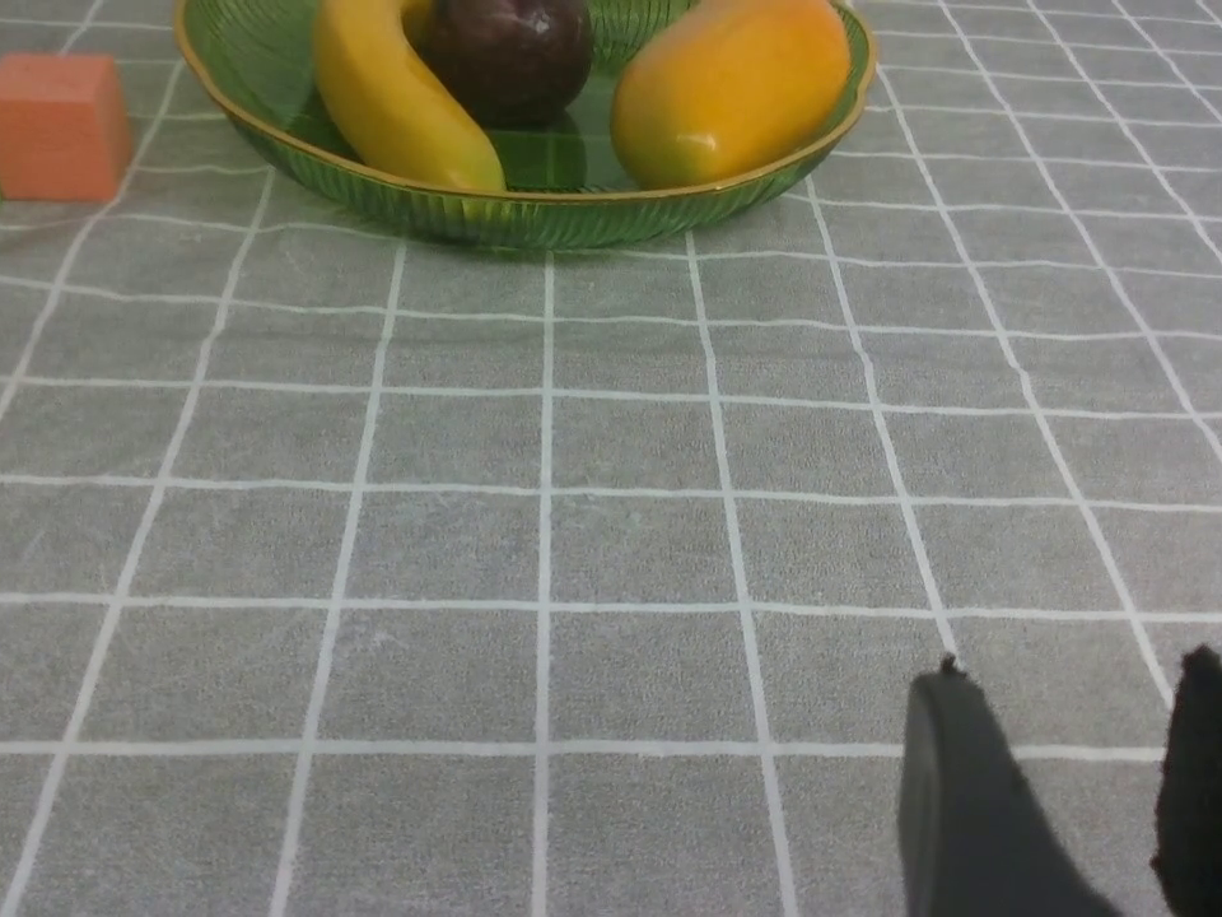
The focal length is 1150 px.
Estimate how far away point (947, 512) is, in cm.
31.0
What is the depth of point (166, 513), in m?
0.289
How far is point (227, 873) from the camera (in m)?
0.224
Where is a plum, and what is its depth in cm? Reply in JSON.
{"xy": [503, 49], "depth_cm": 40.8}
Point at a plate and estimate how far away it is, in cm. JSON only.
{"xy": [570, 205], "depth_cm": 35.4}
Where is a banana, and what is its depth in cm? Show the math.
Pixel: (401, 119)
Endpoints: (337, 127), (440, 83)
Apparent span = sqrt((440 - 337)^2 + (127 - 83)^2) = 112 px
True span: about 3.9 cm
Distance from the camera = focal length * true span / apparent span = 1150 * 3.9 / 112 = 40.0 cm
